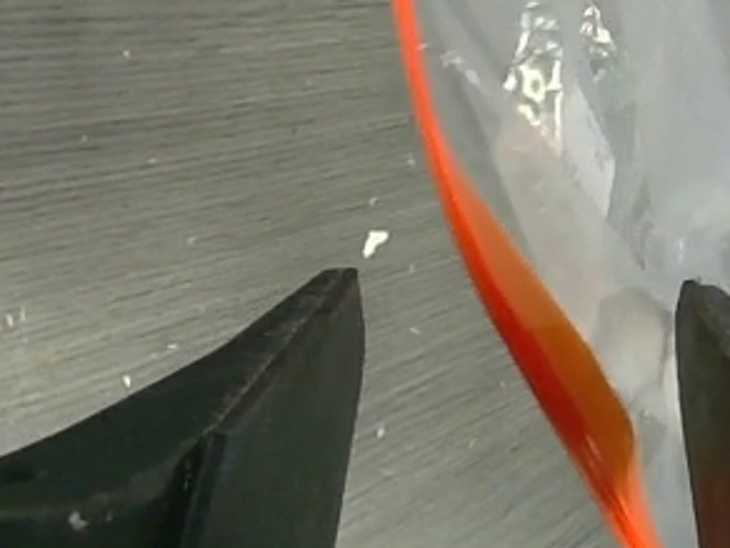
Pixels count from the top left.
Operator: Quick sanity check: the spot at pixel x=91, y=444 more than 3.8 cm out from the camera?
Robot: Yes.
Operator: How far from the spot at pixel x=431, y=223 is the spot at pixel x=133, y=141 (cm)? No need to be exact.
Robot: Approx. 11 cm.
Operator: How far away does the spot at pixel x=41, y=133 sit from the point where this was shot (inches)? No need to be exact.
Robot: Approx. 9 in.
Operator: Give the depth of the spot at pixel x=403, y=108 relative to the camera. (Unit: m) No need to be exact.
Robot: Approx. 0.29 m.
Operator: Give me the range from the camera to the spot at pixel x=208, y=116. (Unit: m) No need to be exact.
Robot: Approx. 0.25 m.
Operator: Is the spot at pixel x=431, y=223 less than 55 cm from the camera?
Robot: Yes.
